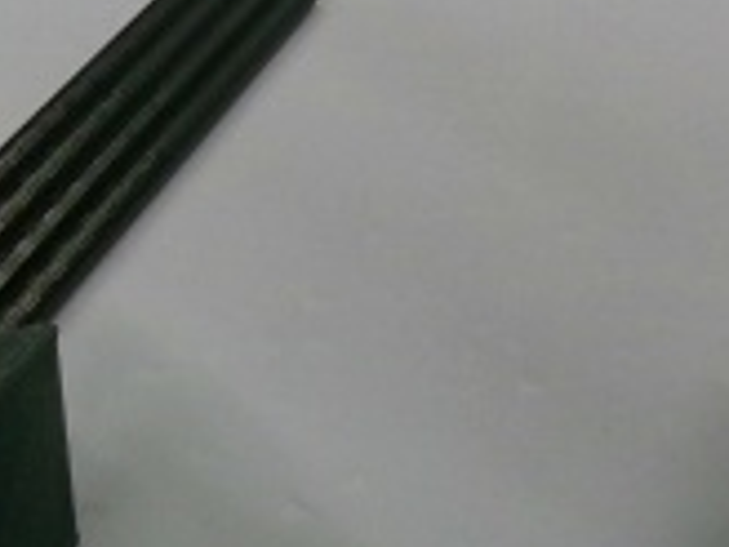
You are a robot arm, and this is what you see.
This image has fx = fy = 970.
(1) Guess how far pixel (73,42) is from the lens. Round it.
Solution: 14 centimetres.
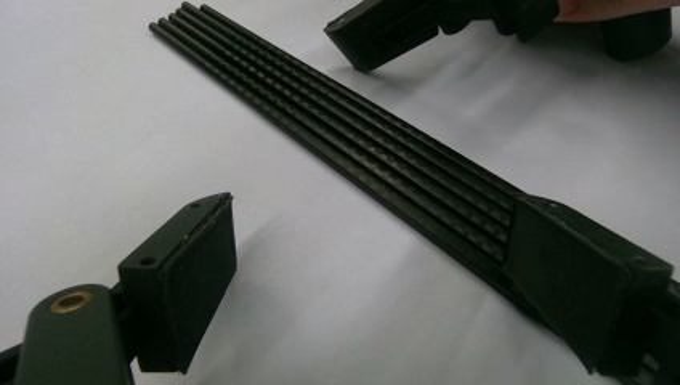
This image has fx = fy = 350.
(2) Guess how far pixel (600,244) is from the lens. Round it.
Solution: 6 centimetres.
